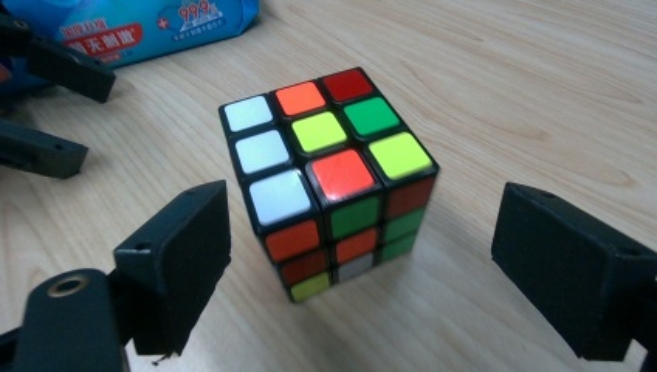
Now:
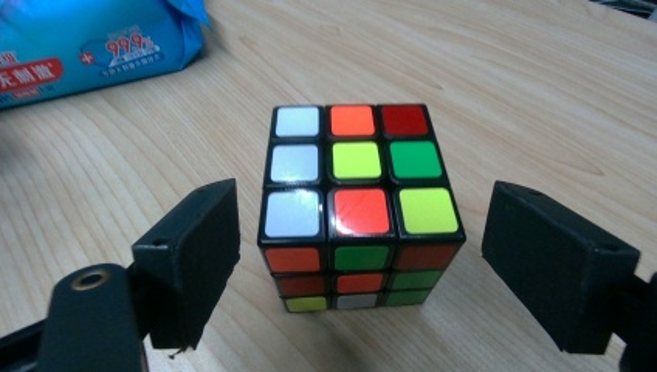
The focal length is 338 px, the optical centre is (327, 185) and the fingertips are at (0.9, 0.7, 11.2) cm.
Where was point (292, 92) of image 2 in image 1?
[344, 49]
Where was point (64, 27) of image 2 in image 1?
out of view
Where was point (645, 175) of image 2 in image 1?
out of view
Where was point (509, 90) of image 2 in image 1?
[544, 39]
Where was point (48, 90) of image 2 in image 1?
[128, 55]
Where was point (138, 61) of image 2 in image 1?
[204, 26]
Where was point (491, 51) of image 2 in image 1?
[524, 7]
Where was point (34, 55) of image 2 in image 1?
[120, 20]
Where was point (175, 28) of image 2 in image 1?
out of view
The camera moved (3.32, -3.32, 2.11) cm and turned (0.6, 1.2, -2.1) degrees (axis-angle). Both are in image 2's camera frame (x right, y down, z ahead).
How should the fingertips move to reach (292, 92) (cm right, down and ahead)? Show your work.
Match in image 1: (344, 49)
Lens distortion: small
With the camera's turn undone = (344, 49) rotated by (-0.6, -1.2, 2.1) degrees = (342, 54)
Parallax in x = 342 - 292 = 50 px
Pixels from centre = 342 - 327 = 15 px
Depth = (focal length * move right - pixels from centre * move ahead) / parallax = (338 * 3.32 - 15 * 2.11) / 50 = (1122.16 - 31.65) / 50 = 1090.51 / 50 = 21.8 cm
Right of the camera = (x - centre x) * depth / focal length = (292 - 327) * 21.8 / 338 = -2.3 cm
Down from the camera = (y - centre y) * depth / focal length = (92 - 185) * 21.8 / 338 = -6.0 cm
From the fingertips = (right, down, depth) - fingertips = (-2.3, -6.0, 21.8) - (0.9, 0.7, 11.2) = (-3.2, -6.7, 10.6) cm
Is that point where the fingertips would close? no
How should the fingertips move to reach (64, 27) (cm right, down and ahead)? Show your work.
Match in image 1: out of view, so can't triangulate
Depth by eye ~ 18.3 cm
Right of the camera ~ -14.4 cm
Down from the camera ~ -8.7 cm
From the fingertips = (right, down, depth) - fingertips = (-14.4, -8.7, 18.3) - (0.9, 0.7, 11.2) = (-15.3, -9.4, 7.1) cm
Is that point where the fingertips would close? no
